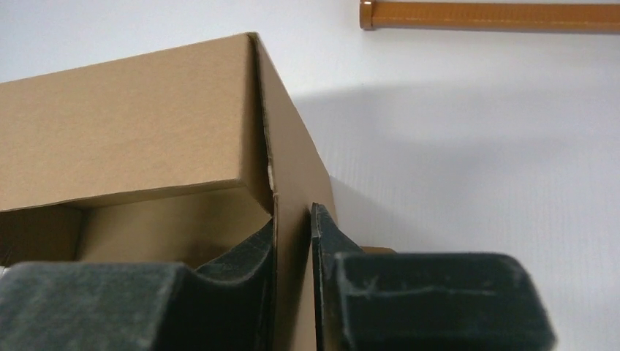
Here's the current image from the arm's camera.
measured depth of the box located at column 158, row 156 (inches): 4
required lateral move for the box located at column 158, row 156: left
